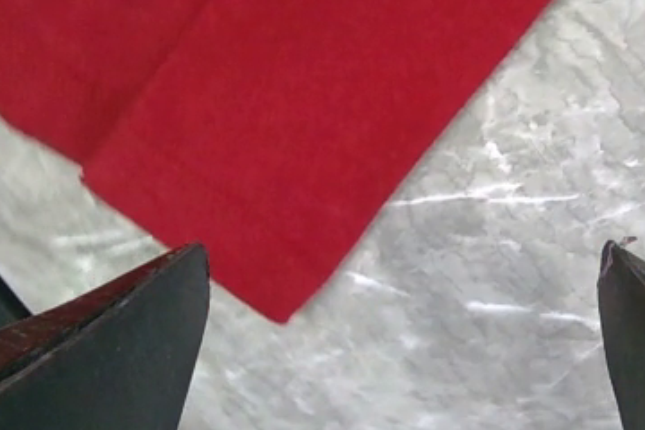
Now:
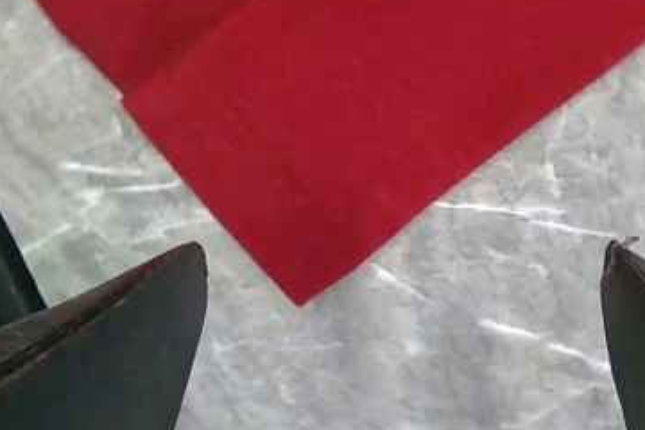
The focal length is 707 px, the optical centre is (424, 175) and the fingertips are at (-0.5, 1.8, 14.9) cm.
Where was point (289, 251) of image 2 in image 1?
[261, 278]
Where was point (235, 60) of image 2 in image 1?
[166, 117]
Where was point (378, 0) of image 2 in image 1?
[279, 32]
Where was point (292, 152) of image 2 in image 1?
[240, 188]
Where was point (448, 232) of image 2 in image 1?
[411, 227]
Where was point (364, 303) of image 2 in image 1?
[352, 309]
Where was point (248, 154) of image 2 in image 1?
[200, 198]
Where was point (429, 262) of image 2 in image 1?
[401, 259]
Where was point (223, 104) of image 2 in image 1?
[165, 159]
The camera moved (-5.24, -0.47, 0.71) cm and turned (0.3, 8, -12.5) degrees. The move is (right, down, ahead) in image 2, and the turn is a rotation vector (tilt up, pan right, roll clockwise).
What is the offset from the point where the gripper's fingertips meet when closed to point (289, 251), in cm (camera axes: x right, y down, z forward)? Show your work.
Same point in image 1: (261, 278)
Lens distortion: small
Without the rotation = (261, 278) rotated by (-0.3, -8, 12.5) degrees = (133, 236)
Parallax in x = 133 − 289 = -156 px
Pixels from centre = 133 − 424 = -291 px
Depth = (focal length × move right − pixels from centre × move ahead) ÷ parallax = (707 × (-5.24) − (-291) × 0.71) ÷ (-156) = (-3704.68 − (-206.61)) ÷ (-156) = -3498.07 ÷ (-156) = 22.4 cm
Right of the camera = (x − centre x) × depth ÷ focal length = (289 − 424) × 22.4 ÷ 707 = -4.3 cm
Down from the camera = (y − centre y) × depth ÷ focal length = (251 − 175) × 22.4 ÷ 707 = 2.4 cm
From the fingertips = (right, down, depth) − fingertips = (-4.3, 2.4, 22.4) − (-0.5, 1.8, 14.9) = (-3.8, 0.6, 7.5) cm
Would the fingertips close on that exact spot? no
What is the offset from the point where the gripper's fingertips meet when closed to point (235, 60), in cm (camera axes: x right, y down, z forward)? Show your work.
Same point in image 1: (166, 117)
Lens distortion: small
Without the rotation = (166, 117) rotated by (-0.3, -8, 12.5) degrees = (68, 48)
Parallax in x = 68 − 235 = -167 px
Pixels from centre = 68 − 424 = -356 px
Depth = (focal length × move right − pixels from centre × move ahead) ÷ parallax = (707 × (-5.24) − (-356) × 0.71) ÷ (-167) = (-3704.68 − (-252.76)) ÷ (-167) = -3451.92 ÷ (-167) = 20.7 cm
Right of the camera = (x − centre x) × depth ÷ focal length = (235 − 424) × 20.7 ÷ 707 = -5.5 cm
Down from the camera = (y − centre y) × depth ÷ focal length = (60 − 175) × 20.7 ÷ 707 = -3.4 cm
From the fingertips = (right, down, depth) − fingertips = (-5.5, -3.4, 20.7) − (-0.5, 1.8, 14.9) = (-5.0, -5.2, 5.8) cm
Would the fingertips close on that exact spot? no
